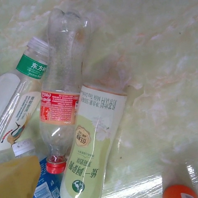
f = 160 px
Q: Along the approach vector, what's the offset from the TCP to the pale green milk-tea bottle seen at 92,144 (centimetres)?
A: 9.6 centimetres.
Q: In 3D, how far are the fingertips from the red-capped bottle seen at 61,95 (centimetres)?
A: 15.6 centimetres.
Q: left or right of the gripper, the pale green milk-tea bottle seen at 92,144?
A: Left.
